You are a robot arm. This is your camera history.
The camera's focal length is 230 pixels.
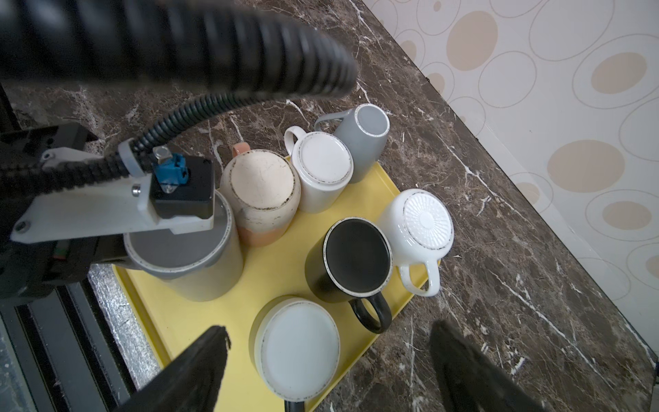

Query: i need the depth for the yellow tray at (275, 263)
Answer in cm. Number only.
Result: 30.7
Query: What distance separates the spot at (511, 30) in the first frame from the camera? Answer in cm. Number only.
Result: 45.7
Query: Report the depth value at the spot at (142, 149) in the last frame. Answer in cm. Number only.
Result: 11.2
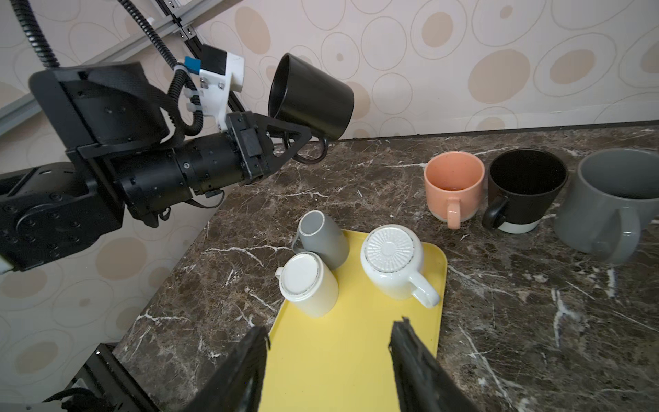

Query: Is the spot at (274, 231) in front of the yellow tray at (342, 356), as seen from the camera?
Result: No
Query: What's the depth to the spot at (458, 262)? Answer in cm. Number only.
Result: 38.3
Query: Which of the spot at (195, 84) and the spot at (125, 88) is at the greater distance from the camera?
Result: spot at (195, 84)
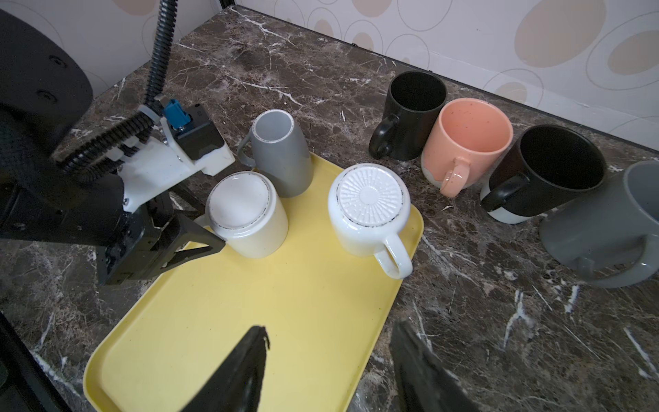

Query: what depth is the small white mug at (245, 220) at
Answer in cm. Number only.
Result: 25.8
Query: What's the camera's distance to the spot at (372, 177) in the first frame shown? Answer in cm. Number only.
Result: 40.6
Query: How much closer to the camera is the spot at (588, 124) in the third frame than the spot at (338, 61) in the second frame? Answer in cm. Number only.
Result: 16.1
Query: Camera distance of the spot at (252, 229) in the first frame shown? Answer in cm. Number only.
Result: 23.7
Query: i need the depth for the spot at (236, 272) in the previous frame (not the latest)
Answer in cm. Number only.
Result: 55.3
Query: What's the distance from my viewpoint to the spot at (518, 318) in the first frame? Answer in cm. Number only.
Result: 39.5
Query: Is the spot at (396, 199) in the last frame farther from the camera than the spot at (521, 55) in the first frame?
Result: No
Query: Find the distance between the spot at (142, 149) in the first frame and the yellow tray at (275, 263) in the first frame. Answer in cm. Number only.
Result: 22.0
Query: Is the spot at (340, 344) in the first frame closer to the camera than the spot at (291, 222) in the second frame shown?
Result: Yes
